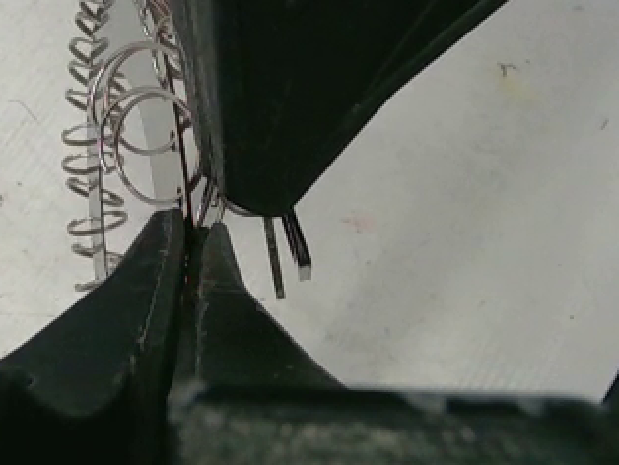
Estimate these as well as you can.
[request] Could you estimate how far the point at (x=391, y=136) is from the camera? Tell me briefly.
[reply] That's 36.3 cm.
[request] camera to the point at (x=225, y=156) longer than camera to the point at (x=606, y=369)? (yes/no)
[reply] No.
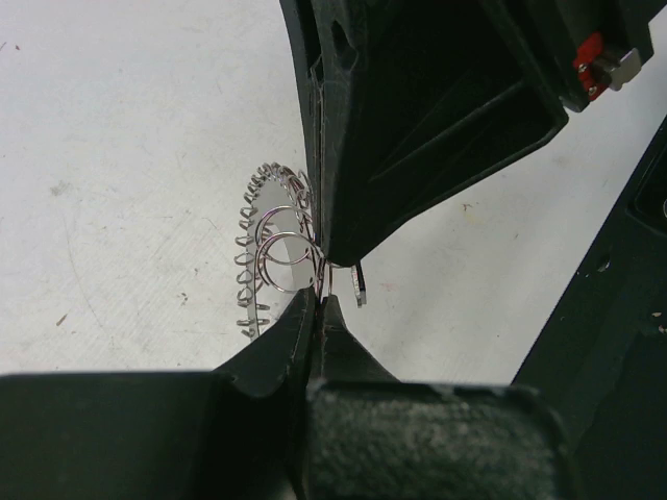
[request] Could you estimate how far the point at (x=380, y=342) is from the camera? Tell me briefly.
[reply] That's 33.7 cm.
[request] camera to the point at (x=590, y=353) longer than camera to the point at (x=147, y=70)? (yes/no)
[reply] No.
